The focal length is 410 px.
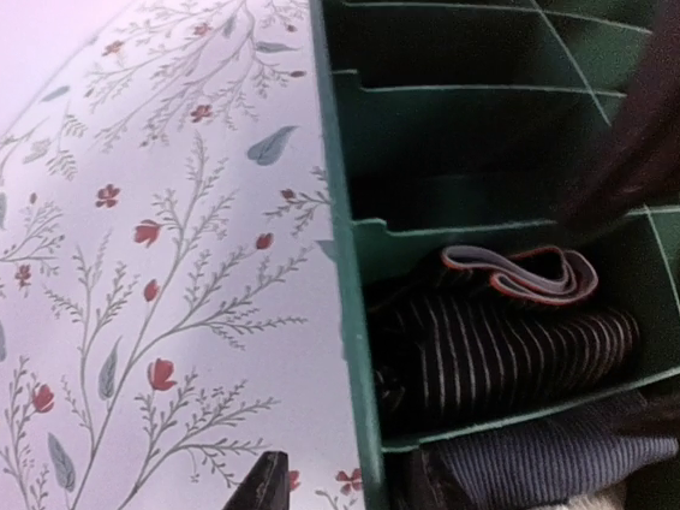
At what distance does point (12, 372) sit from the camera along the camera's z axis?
0.557 ft

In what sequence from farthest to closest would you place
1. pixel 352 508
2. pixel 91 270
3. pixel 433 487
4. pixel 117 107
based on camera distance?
pixel 117 107, pixel 91 270, pixel 352 508, pixel 433 487

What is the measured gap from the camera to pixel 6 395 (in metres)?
0.17

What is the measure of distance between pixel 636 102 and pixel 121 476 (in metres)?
0.23

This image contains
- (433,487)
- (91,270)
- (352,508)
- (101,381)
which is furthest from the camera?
(91,270)

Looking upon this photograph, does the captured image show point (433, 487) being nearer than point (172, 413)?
Yes

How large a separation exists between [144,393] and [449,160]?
18.0cm

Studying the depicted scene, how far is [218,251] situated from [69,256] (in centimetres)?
9.2

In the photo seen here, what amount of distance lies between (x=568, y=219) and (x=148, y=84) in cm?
26.0

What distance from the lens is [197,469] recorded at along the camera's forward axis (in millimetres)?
155

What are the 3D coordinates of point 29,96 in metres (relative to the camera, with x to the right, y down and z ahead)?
(-0.243, -0.124, 0.241)

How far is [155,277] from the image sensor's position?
0.620 ft

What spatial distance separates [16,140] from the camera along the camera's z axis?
23.1cm

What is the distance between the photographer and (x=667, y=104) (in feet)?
0.23

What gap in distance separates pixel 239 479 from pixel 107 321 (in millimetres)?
100

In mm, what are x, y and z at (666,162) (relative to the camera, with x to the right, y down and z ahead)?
(97, -28, 93)

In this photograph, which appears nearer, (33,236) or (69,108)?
(33,236)

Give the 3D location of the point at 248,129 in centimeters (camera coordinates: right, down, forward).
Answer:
(-5.2, -7.1, 22.1)

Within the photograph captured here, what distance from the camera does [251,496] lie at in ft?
0.23

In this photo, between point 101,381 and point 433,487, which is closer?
point 433,487

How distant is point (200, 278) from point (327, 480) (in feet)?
0.36

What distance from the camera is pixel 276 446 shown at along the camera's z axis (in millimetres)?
159

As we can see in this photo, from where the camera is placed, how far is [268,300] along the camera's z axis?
183 millimetres
